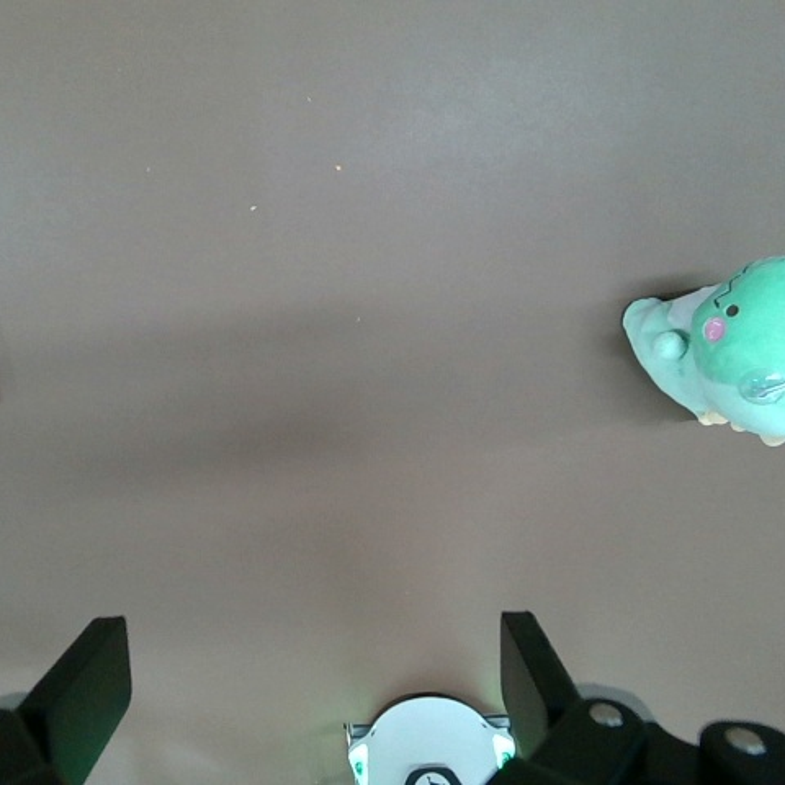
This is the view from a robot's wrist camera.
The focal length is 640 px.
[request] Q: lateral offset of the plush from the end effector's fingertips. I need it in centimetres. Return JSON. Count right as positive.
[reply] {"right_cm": 28.2}
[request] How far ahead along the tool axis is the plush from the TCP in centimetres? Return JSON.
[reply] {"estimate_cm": 25.7}
